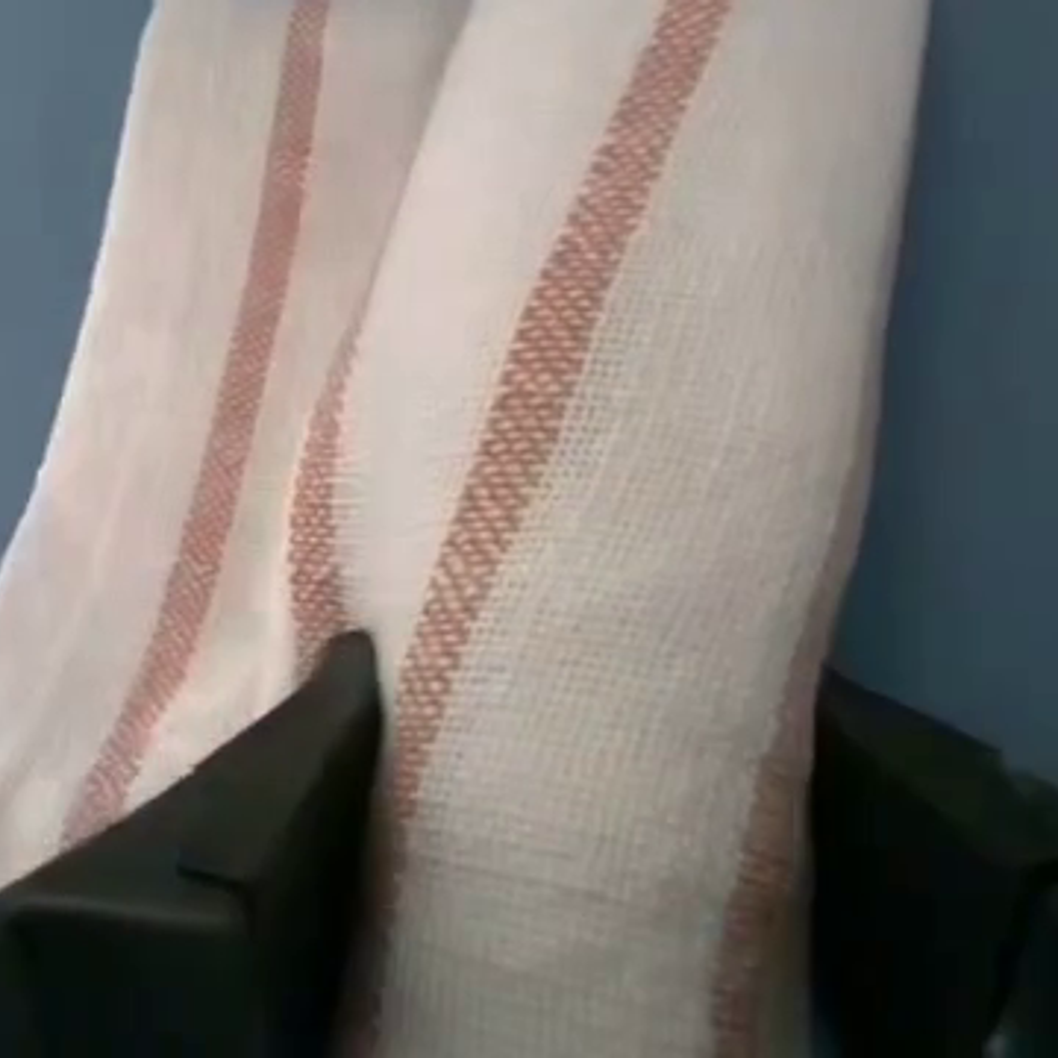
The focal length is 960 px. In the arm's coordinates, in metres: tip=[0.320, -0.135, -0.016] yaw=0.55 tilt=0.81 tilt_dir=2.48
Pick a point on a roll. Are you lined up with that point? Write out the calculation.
Roll: at (598, 721)
Spot straight below the gripper: (560, 707)
Offset right in the image ≈ 0.010 m
Offset up in the image ≈ -0.007 m
Image right, in the arm's axes = (cos(yaw), sin(yaw)) = (cos(0.55), sin(0.55)) = (0.853, 0.523)
Image up, in the arm's axes = (-sin(yaw), cos(yaw)) = (-0.523, 0.853)
Move = offset right × image right + offset up × image up = 0.010 × (0.853, 0.523) + (-0.007) × (-0.523, 0.853) = (0.012, -0.001) m
Target = tip + move = (0.320, -0.135) + (0.012, -0.001) = (0.332, -0.136) m
Distance to move = √(0.012² + (-0.001)²) = 0.012 m
Lined up (within 0.02 m)? 0.012 < 0.02, so yes
